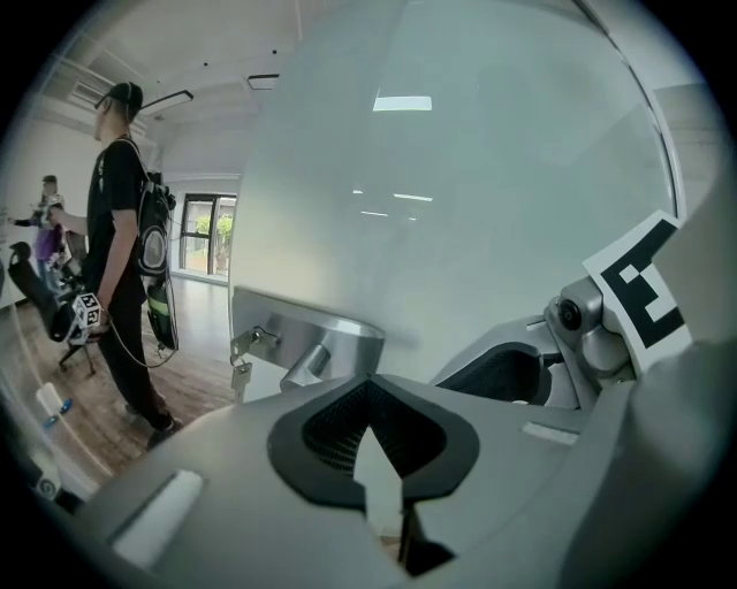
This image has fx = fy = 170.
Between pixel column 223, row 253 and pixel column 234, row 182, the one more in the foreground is pixel column 234, row 182.
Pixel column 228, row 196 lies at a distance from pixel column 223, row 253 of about 1.08 m.
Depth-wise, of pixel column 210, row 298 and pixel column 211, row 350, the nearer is pixel column 211, row 350.
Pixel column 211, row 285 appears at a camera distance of 2.49 m.
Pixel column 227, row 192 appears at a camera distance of 2.28 m.
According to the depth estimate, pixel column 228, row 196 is 2.38 m from the camera.
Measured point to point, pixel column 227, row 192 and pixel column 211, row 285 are 1.67 m apart.
